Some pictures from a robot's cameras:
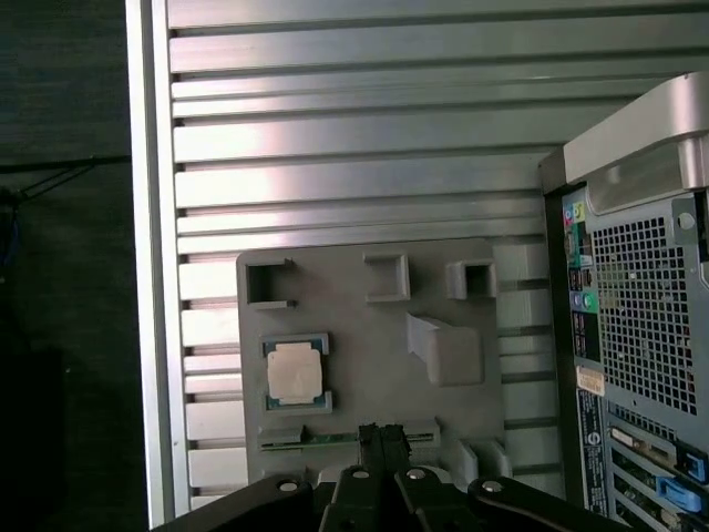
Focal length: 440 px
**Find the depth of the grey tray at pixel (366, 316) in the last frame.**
37.1 cm

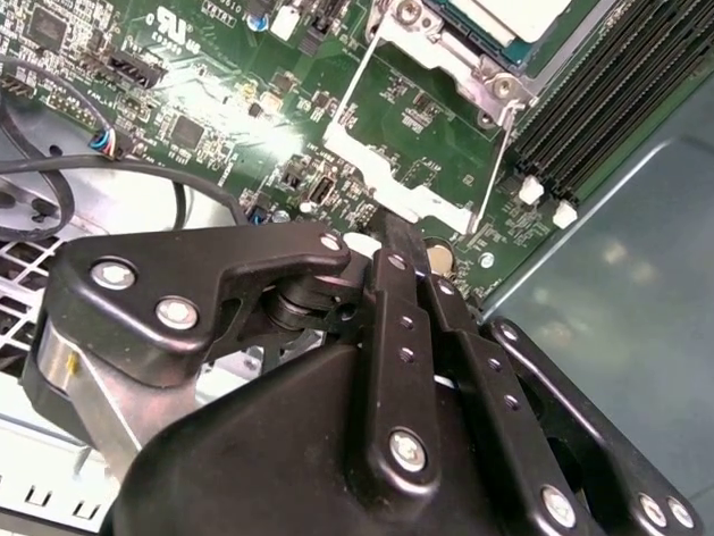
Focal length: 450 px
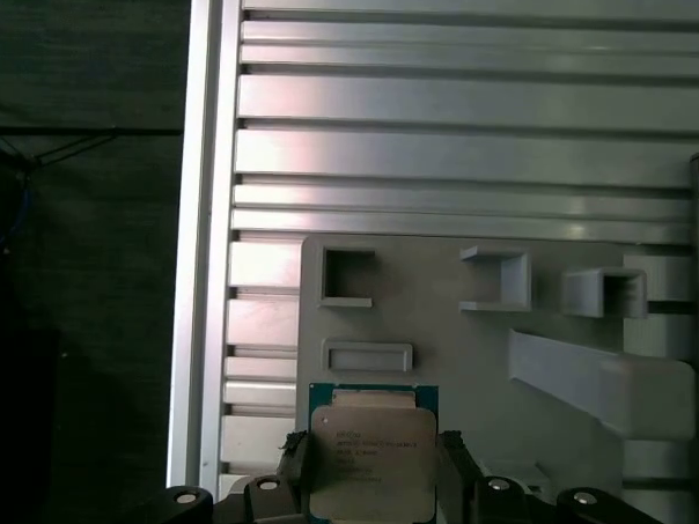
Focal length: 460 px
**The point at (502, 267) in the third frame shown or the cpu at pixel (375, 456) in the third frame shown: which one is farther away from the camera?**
The point at (502, 267) in the third frame shown

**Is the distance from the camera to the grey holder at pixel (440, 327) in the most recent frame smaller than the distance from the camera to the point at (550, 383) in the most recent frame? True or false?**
False

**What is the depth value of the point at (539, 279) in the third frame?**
31.0 cm

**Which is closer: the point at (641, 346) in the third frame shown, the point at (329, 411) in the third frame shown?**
The point at (329, 411) in the third frame shown

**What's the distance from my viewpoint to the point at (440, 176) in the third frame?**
32.1 cm

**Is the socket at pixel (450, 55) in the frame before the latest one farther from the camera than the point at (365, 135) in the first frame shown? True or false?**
False

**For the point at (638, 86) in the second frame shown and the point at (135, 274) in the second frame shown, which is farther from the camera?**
The point at (638, 86) in the second frame shown

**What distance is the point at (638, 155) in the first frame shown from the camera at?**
25.0 cm

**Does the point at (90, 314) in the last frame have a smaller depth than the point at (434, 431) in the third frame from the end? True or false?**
False

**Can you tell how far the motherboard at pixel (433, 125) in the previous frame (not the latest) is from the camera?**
18.6 cm

